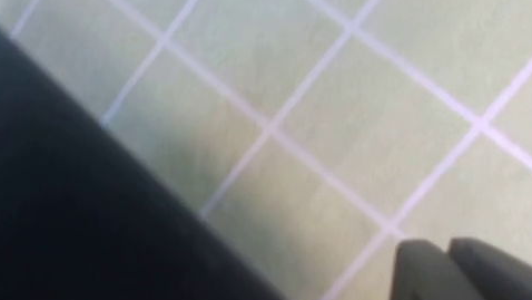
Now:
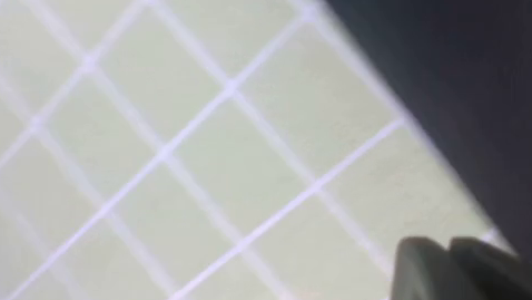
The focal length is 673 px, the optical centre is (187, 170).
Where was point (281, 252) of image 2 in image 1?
out of view
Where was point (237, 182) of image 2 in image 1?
out of view
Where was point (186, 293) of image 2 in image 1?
out of view
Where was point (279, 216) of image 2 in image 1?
out of view
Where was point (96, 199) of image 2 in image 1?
out of view
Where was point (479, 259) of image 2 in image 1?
on the gripper
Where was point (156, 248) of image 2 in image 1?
out of view
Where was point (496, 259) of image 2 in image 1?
on the gripper
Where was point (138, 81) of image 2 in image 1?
out of view
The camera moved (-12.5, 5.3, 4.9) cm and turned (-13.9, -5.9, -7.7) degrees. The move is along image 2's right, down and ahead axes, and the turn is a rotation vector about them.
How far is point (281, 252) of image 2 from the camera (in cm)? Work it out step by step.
Match in image 1: out of view, so can't triangulate
Estimated depth ≈ 25.8 cm
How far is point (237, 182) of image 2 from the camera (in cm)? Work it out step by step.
Match in image 1: out of view, so can't triangulate
Estimated depth ≈ 25.9 cm
